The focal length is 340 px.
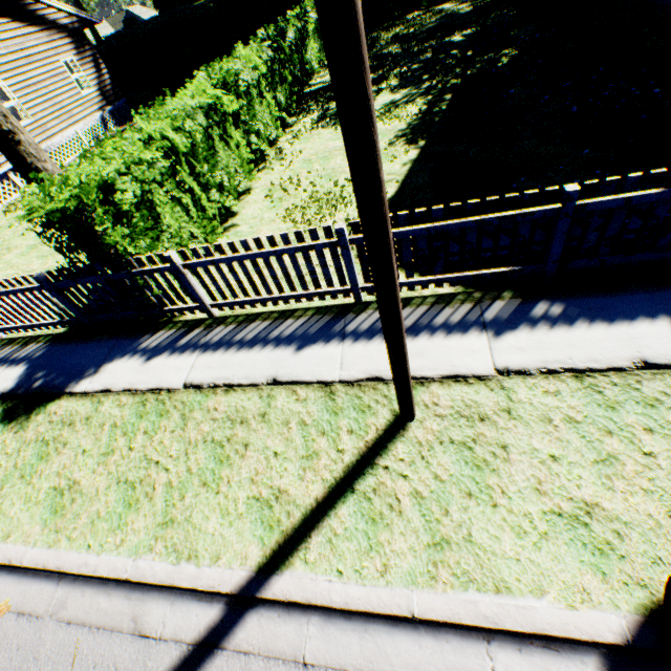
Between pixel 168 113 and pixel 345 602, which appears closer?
pixel 345 602

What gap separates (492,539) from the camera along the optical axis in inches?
106

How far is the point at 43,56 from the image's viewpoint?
16.5 m

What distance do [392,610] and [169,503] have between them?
7.99 ft

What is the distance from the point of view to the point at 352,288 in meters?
4.81

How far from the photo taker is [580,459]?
9.55 ft

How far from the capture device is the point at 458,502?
2.92 meters

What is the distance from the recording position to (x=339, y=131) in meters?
10.4

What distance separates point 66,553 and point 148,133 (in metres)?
6.26

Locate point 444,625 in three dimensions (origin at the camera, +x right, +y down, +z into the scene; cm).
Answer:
(81, 218, 252)

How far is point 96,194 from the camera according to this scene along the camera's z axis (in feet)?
15.0

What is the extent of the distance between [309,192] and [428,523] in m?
7.28

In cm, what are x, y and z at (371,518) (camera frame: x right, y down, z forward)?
(32, 164, 300)

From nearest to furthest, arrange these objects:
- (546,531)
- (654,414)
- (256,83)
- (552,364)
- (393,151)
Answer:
(546,531)
(654,414)
(552,364)
(393,151)
(256,83)

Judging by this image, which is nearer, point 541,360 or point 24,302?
point 541,360

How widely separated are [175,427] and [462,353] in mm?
3626

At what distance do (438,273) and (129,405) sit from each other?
4.63m

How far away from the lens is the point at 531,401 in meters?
3.35

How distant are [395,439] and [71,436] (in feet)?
14.2

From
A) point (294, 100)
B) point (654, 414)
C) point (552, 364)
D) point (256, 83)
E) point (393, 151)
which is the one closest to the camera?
point (654, 414)

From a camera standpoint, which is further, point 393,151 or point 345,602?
point 393,151

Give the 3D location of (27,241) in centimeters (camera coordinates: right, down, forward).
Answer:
(-975, -297, 1063)

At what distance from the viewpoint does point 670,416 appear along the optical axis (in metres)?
2.96
